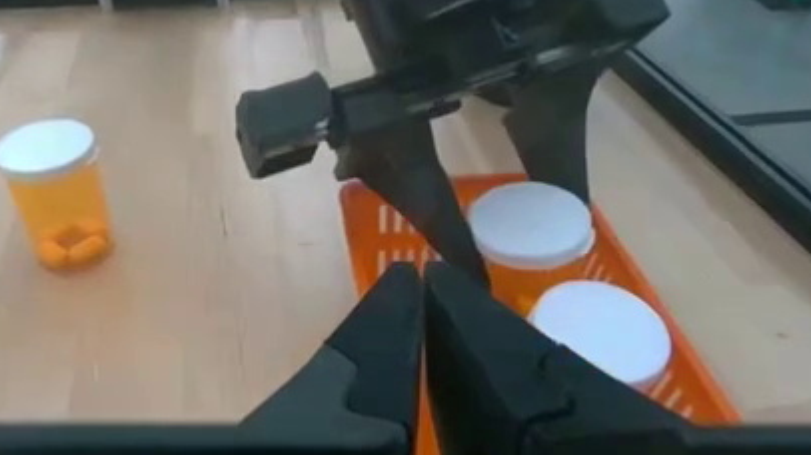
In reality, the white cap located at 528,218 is 4.7 centimetres wide.
